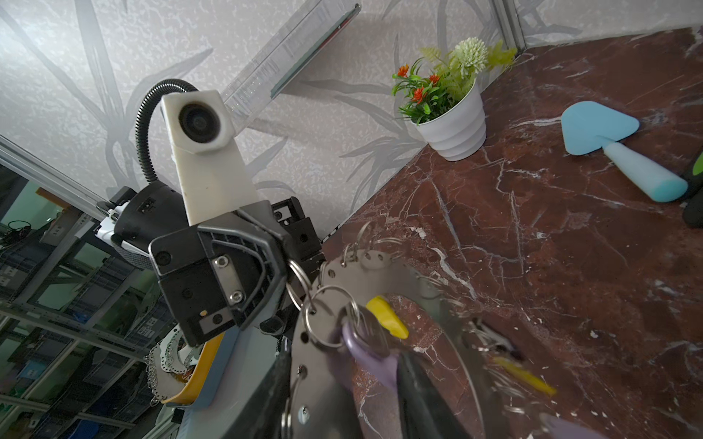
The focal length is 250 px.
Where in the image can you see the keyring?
[374,268]

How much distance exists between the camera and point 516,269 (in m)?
0.33

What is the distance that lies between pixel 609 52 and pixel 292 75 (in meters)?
0.56

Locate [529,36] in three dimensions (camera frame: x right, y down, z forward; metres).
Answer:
(0.459, -0.424, 0.606)

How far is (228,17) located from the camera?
20.39 inches

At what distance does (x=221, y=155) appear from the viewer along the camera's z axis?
16.6cm

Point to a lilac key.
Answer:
(364, 353)

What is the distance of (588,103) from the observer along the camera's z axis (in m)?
0.37

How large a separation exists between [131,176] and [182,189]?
617 millimetres

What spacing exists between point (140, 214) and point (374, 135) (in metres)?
0.59

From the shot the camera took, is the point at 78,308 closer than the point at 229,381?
No

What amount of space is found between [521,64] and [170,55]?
0.79 metres

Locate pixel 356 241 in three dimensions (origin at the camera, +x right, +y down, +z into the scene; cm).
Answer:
(3.5, 4.7, 59.9)

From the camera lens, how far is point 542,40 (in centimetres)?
58.5

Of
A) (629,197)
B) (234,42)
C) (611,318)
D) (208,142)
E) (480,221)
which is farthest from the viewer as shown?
(234,42)

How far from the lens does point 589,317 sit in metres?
0.25

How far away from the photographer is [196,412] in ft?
2.03

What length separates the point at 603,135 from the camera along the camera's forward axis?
0.34 meters

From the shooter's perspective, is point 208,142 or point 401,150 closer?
point 208,142

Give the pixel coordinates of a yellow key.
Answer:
[388, 317]
